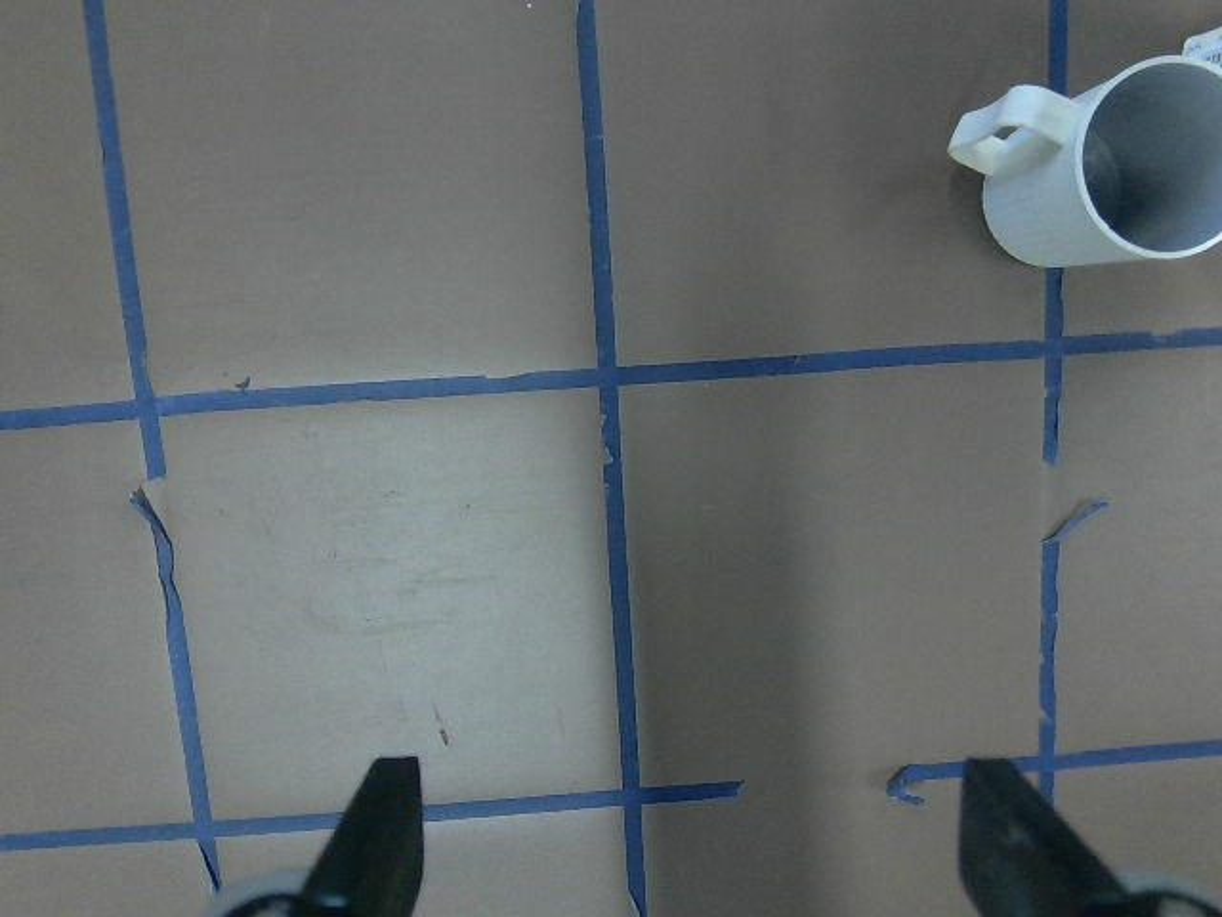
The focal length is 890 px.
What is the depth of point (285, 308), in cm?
45.4
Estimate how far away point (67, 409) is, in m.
0.456
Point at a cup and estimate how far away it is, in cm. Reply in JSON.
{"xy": [1104, 176], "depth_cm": 45.7}
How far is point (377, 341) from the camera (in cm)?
45.8
